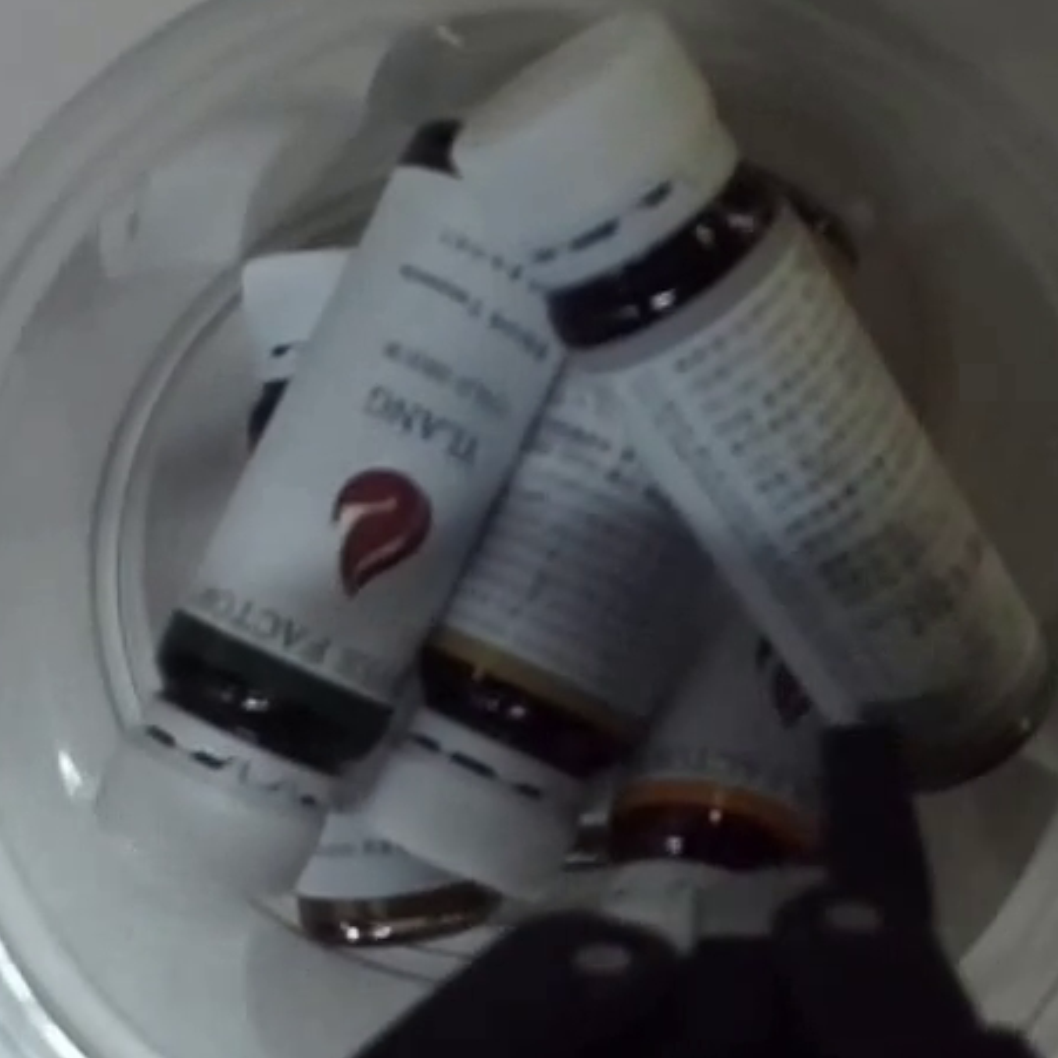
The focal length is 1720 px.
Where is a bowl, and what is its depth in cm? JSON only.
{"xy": [62, 418], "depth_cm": 20.4}
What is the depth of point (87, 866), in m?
0.207
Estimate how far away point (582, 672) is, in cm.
16.5
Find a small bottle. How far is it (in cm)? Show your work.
Location: (667, 249)
Edge pixels: (536, 64), (993, 763)
Size in pixels = √((993 − 536)² + (763 − 64)²) = 835 px
Physical size ≈ 7.9 cm
Depth = focal length × physical size / size in pixels = 1720 × 7.9 / 835 = 16.3 cm
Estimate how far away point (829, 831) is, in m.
0.146
